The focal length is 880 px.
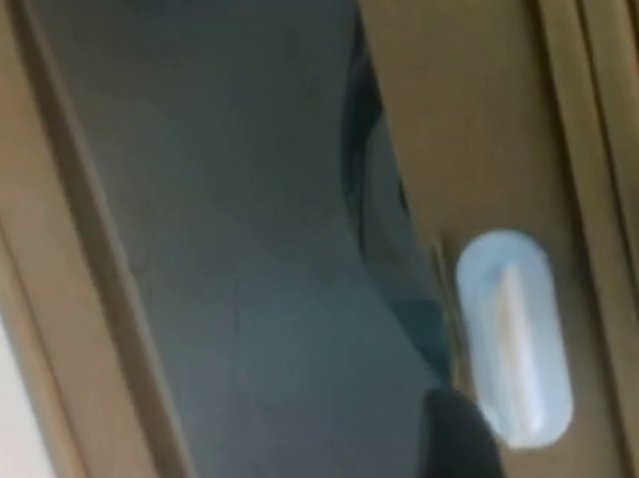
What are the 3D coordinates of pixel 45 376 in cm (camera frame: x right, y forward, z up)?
(-6.7, 21.4, -3.4)

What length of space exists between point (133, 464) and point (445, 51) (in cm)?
12.6

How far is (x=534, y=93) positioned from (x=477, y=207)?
0.068 feet

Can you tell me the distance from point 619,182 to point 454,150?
0.03 metres

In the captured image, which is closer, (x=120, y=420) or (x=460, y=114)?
(x=460, y=114)

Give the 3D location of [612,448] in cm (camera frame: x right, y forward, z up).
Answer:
(5.0, 15.4, -3.6)

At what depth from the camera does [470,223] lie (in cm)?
15.3

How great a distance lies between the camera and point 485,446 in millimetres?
96

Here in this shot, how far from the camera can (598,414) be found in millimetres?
153

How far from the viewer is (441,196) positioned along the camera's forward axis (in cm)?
15.4

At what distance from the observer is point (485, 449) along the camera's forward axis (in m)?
0.10

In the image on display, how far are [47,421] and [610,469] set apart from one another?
0.436ft

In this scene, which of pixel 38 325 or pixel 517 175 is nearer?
pixel 517 175

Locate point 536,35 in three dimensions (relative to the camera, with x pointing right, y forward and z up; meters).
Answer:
(0.034, 0.142, 0.032)

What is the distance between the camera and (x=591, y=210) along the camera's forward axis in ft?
0.47

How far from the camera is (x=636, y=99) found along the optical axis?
13.8cm

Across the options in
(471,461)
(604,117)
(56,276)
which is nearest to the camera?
(471,461)

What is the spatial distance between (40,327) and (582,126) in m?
0.13

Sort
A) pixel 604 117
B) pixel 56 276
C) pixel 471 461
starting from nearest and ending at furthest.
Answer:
pixel 471 461 → pixel 604 117 → pixel 56 276

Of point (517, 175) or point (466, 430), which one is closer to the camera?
point (466, 430)

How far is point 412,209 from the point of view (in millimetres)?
157

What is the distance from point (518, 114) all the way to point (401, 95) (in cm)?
2.0

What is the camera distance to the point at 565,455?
0.16 meters
